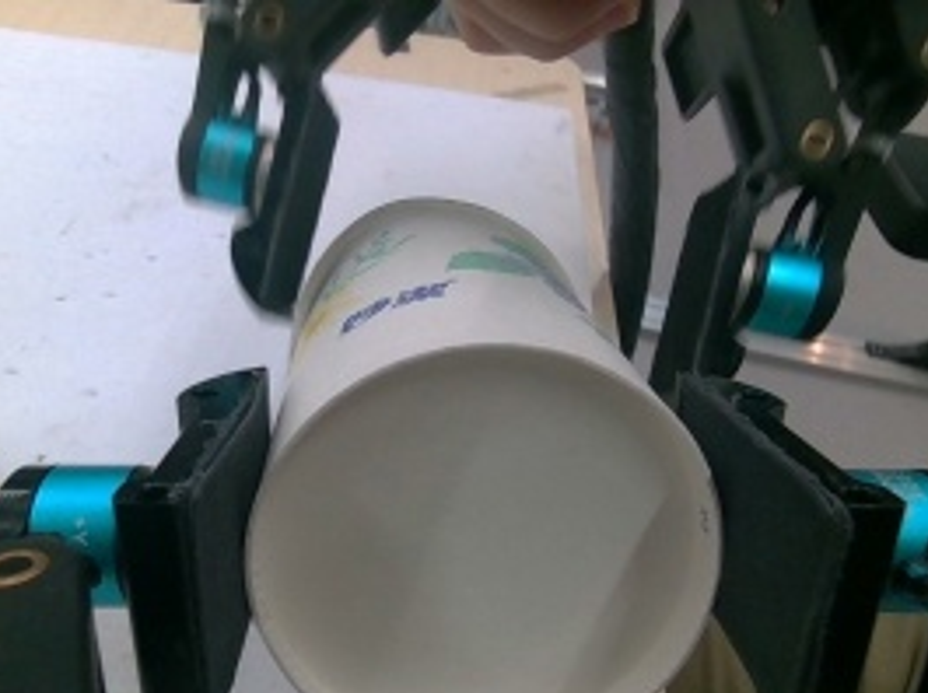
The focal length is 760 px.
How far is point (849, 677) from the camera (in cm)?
7.6
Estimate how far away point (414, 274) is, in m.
0.098
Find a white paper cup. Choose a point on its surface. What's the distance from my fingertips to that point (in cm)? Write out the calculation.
Where the fingertips would meet: at (467, 470), depth ≈ 11.4 cm
White paper cup: at (481, 530), depth ≈ 8.3 cm
Forward = object depth − fingertip depth = 8.3 − 11.4 = -3.1 cm
Right of the fingertips ≈ -0.1 cm
Down from the fingertips ≈ 0.5 cm
Straight-line distance = √(forward² + right² + down²) = √((-3.1)² + (-0.1)² + 0.5²) = 3.1 cm
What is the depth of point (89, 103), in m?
0.410
